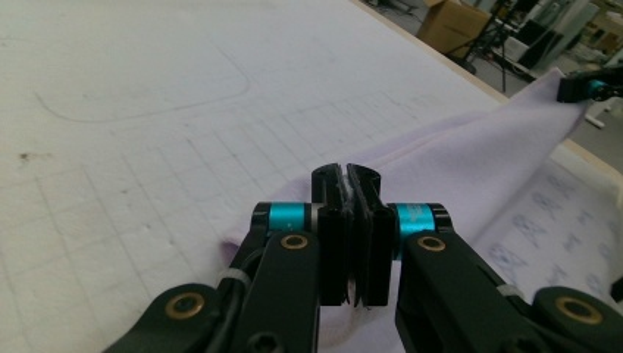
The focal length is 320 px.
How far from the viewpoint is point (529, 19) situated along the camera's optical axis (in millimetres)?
2736

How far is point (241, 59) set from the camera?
0.30m

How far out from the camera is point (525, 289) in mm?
205

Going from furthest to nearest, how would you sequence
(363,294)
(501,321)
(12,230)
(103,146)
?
(103,146) > (12,230) > (363,294) > (501,321)

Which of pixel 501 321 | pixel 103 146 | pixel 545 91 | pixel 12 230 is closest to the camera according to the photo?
pixel 501 321

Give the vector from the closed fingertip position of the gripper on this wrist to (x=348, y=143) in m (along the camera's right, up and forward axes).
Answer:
(0.020, 0.034, 0.145)

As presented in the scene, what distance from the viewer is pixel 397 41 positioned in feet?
1.56

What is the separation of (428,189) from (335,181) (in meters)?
0.15

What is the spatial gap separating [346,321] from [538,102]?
28.9 centimetres

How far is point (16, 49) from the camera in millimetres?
214

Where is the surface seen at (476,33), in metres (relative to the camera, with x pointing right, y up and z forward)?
(1.295, 1.125, 2.485)

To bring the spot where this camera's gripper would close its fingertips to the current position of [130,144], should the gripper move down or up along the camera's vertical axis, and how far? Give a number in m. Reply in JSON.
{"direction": "up", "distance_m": 0.026}

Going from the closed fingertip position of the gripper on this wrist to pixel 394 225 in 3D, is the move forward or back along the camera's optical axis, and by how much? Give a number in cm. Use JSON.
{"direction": "back", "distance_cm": 3.6}

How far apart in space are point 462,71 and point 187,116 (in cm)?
46.8

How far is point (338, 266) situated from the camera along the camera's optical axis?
3.21 inches

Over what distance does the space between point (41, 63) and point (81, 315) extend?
7.15 inches

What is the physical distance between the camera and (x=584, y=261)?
247mm

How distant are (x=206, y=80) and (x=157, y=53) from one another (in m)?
0.05

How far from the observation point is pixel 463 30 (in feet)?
8.18

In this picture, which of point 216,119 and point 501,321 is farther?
point 216,119

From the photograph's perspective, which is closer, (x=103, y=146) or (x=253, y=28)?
(x=103, y=146)

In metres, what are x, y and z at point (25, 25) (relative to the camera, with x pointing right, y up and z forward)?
(-0.211, 0.111, 0.234)

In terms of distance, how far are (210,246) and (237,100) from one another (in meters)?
0.13

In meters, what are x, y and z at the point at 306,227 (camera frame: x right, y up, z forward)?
(-0.001, -0.013, 0.083)

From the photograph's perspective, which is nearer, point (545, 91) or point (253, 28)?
point (545, 91)

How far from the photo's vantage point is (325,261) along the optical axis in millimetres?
82

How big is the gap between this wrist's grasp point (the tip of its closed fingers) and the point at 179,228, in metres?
0.09
